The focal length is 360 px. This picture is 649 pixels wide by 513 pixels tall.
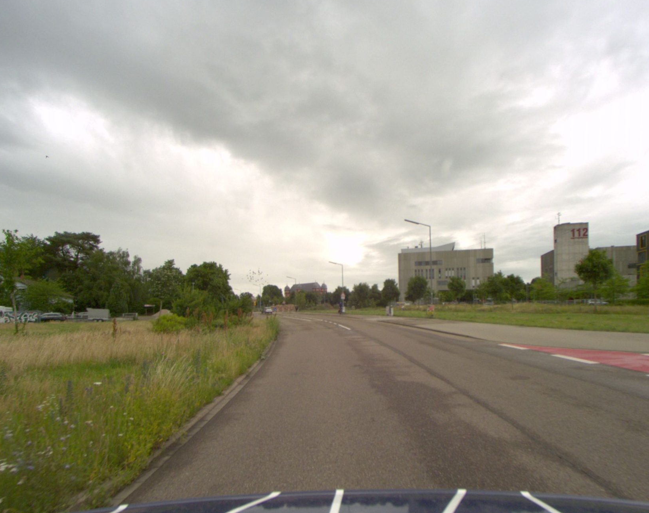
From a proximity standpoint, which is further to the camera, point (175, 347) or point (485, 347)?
point (485, 347)

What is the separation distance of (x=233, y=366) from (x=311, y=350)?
584 cm

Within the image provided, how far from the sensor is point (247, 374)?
8.87 m

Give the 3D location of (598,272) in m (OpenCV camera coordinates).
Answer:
(24.22, 1.42, 30.93)

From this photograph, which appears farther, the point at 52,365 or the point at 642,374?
the point at 52,365

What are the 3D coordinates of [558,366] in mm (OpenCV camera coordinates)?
(5630, 2641, 8128)

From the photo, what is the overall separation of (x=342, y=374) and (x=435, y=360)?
305 centimetres

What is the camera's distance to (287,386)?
7.51 m

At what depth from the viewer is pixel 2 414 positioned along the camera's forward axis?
4903mm

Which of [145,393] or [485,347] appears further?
[485,347]

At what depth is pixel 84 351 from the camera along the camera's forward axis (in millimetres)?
10622

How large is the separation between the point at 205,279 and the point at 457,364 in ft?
197

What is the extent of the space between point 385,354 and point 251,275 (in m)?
40.6

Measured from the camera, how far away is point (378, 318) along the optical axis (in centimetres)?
3763

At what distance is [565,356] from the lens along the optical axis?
9.75 metres

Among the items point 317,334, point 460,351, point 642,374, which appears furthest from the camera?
point 317,334

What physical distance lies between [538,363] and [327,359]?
5823 millimetres

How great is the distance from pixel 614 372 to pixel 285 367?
8.00 meters

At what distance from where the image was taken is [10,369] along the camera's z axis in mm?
8900

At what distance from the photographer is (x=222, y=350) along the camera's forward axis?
11.4 metres

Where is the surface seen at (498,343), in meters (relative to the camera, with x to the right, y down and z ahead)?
(6.64, 3.32, 13.10)

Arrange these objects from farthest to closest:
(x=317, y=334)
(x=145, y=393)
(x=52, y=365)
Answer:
(x=317, y=334) > (x=52, y=365) > (x=145, y=393)

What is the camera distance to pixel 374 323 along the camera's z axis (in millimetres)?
30429
